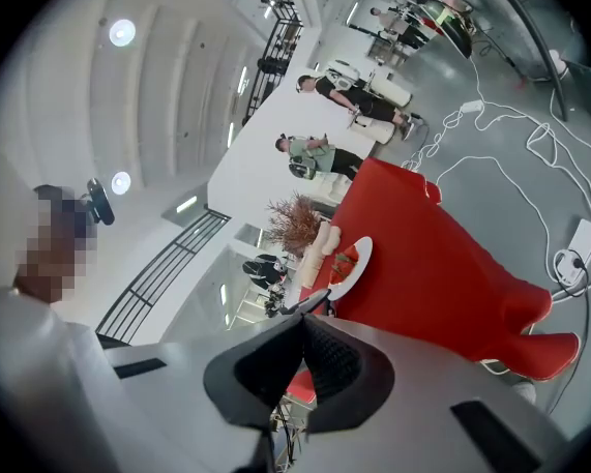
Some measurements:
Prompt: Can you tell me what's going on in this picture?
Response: A tilted wide-angle view from a gripper shows its dark jaws near a red-covered table with a white plate, while several people stand in a large white hall with cables across the grey floor.

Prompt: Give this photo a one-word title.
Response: Workshop

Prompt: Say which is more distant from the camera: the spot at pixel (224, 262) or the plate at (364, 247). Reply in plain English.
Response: The spot at pixel (224, 262).

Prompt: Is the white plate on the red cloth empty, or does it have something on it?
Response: The plate has something red and green on it.

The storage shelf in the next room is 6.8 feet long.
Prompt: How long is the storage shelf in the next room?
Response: The storage shelf in the next room is 6.8 feet long.

